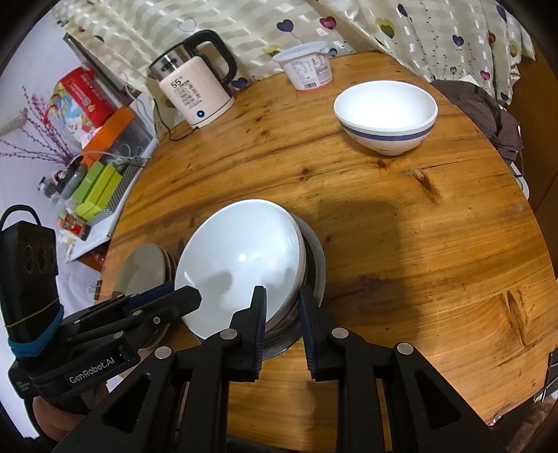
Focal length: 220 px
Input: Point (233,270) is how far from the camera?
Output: Point (233,270) sits about 18.5 centimetres away.
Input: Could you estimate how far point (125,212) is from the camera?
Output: Around 46.4 centimetres.
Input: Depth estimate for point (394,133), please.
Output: It's 14.8 centimetres away.
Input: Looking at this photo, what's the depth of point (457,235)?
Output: Around 14.0 centimetres.
